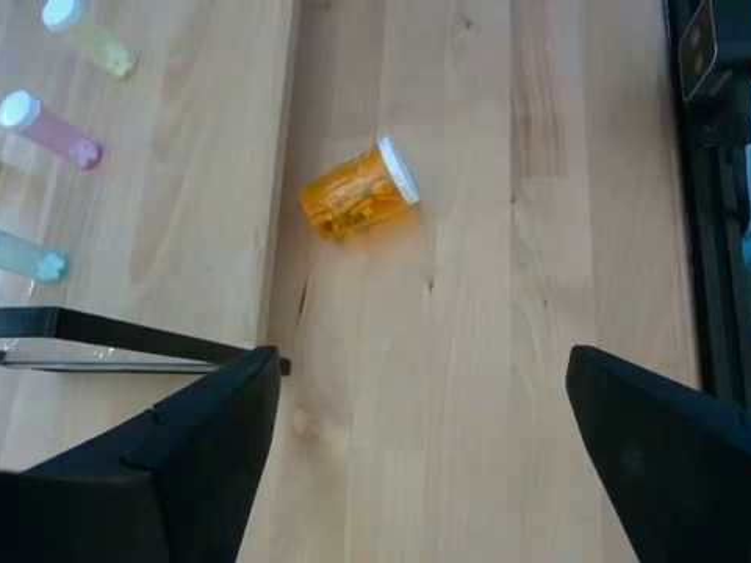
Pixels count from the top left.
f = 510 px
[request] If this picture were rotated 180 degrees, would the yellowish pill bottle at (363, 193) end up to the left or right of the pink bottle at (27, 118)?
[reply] left
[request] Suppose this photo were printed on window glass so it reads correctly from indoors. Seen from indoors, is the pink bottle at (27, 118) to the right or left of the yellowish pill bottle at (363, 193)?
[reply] left
